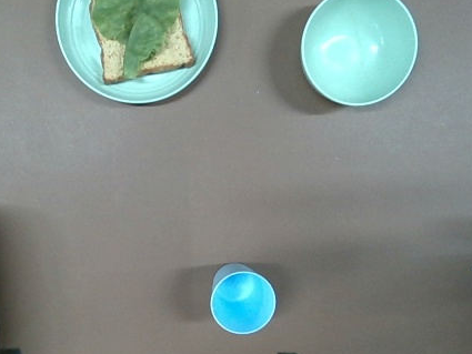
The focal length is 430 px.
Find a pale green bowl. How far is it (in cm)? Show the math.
Pixel: (359, 37)
Opposite edges: (301, 46), (417, 46)
Size in the image = 417 - 301 = 116 px
Physical size ≈ 13.3 cm
Depth = focal length · physical size / size in the image = 430 · 13.3 / 116 = 49.3 cm
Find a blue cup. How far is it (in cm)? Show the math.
Pixel: (243, 300)
Opposite edges: (243, 265), (243, 333)
Size in the image = 333 - 265 = 68 px
Physical size ≈ 8.9 cm
Depth = focal length · physical size / size in the image = 430 · 8.9 / 68 = 56.3 cm
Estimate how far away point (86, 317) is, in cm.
60.0
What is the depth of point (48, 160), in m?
0.57
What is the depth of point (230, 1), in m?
0.54
